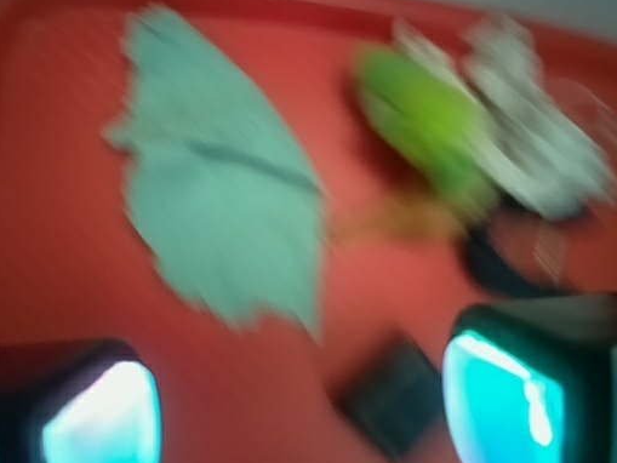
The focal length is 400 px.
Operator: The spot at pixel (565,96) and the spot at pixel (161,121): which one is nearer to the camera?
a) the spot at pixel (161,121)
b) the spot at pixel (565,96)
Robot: a
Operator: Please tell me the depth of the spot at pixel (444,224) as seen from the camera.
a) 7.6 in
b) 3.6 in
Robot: a
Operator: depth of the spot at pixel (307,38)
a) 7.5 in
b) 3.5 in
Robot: a
